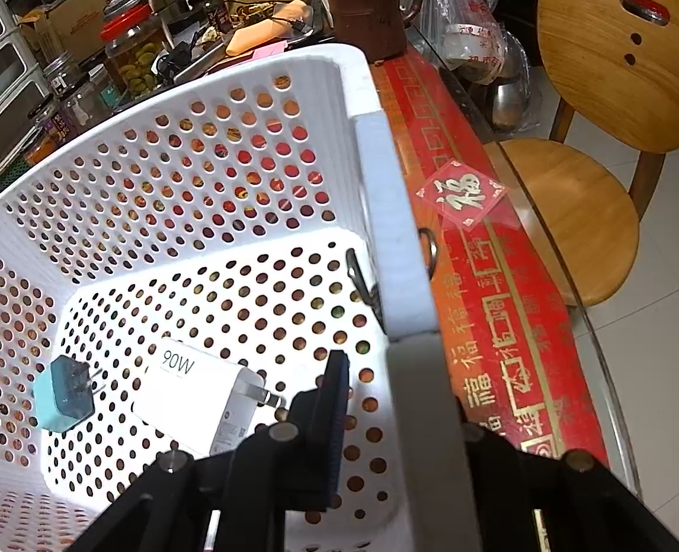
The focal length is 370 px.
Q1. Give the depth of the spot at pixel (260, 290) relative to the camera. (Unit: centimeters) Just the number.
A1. 22.4

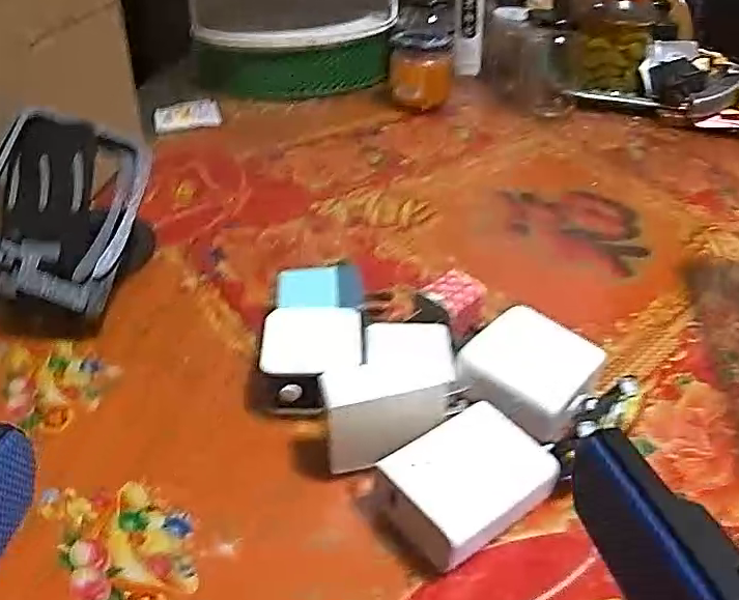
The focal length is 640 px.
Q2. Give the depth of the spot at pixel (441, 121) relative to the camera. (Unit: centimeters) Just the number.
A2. 62.1

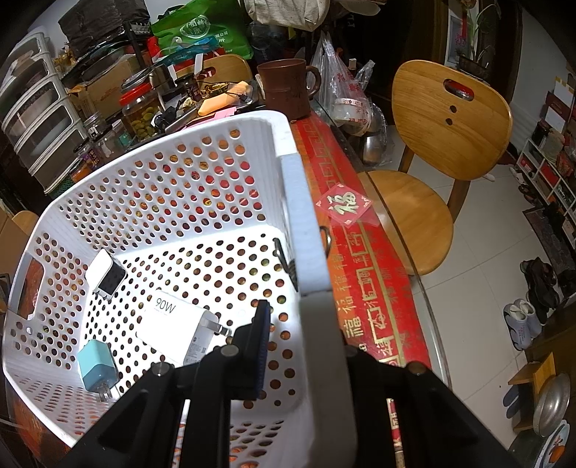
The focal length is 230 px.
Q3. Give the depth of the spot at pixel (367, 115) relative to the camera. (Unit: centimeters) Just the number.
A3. 62.6

